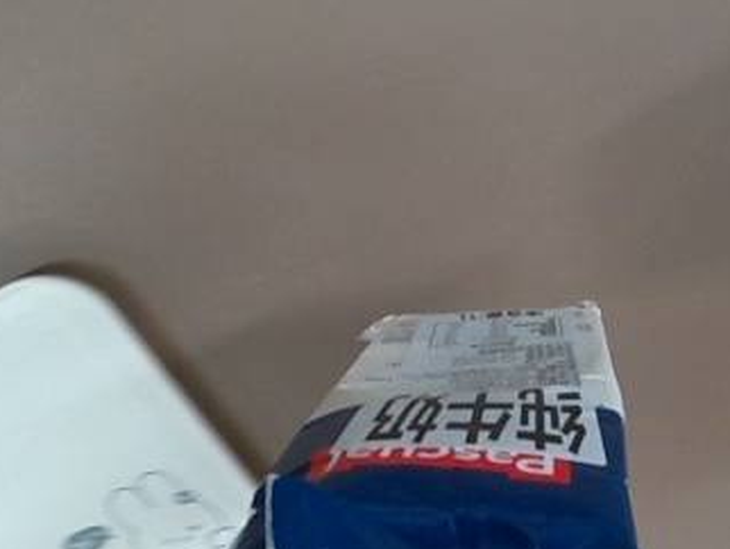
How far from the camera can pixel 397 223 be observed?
1.428ft

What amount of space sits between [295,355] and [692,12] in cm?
25.2

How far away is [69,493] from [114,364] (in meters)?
0.084

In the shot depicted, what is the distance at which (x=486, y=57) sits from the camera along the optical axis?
0.407 m

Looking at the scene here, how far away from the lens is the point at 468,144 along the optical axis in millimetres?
421

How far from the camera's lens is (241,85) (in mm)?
415

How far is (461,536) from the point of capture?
0.432 ft

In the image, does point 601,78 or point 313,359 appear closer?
point 601,78

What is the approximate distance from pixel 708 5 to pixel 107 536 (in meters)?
0.412

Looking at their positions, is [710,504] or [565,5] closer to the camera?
[565,5]

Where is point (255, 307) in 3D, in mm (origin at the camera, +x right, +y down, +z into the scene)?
(-54, 17, 452)

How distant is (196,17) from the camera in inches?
16.01

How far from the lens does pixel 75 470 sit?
48.0 cm

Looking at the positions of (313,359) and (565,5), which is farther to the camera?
(313,359)

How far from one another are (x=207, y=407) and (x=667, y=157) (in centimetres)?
26.7

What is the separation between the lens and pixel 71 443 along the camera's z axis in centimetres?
47.5

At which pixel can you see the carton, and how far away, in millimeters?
(436,538), 131 millimeters

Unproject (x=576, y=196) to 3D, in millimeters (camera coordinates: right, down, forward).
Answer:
(104, -38, 428)
